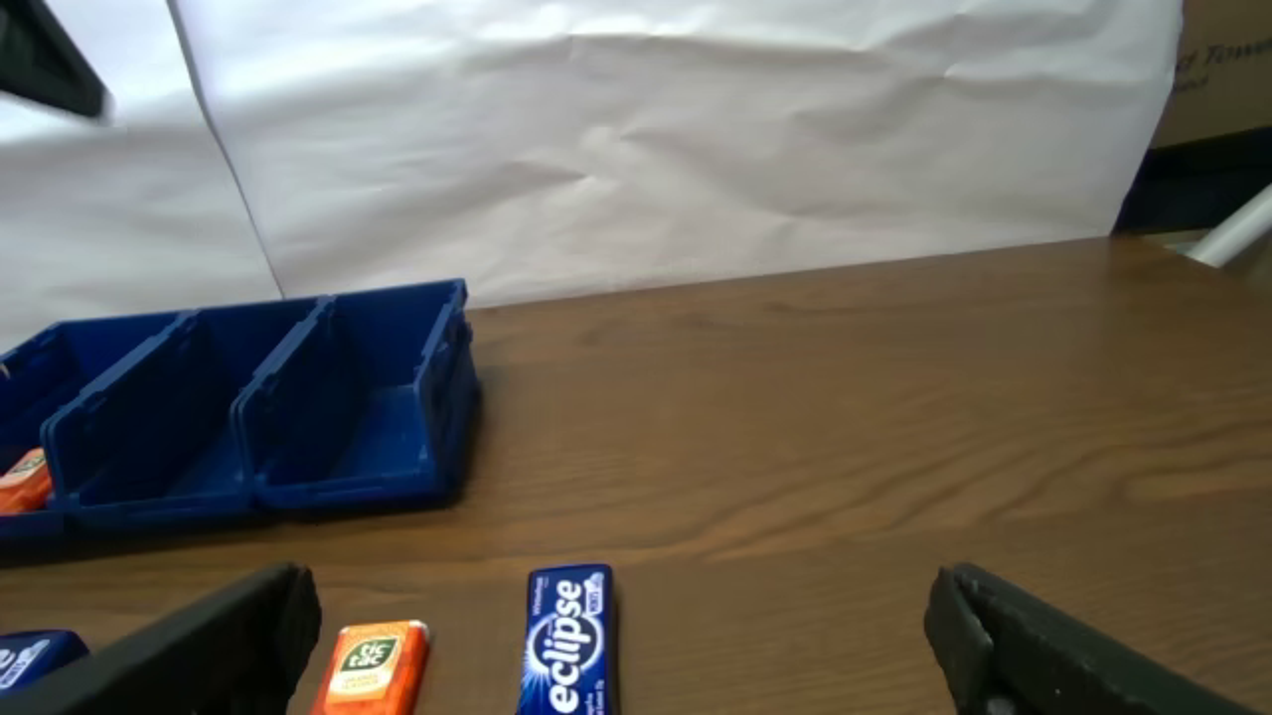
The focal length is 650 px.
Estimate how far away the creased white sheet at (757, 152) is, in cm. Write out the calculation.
Real size ≈ 80.0 cm
Opposite edges: (233, 152), (1143, 152)
Apparent size = 1143 - 233 = 910 px
Depth = focal length * real size / apparent size = 650 * 80.0 / 910 = 57.1 cm
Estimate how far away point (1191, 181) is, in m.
0.712
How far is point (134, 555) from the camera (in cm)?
36.6
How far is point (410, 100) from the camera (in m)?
0.522
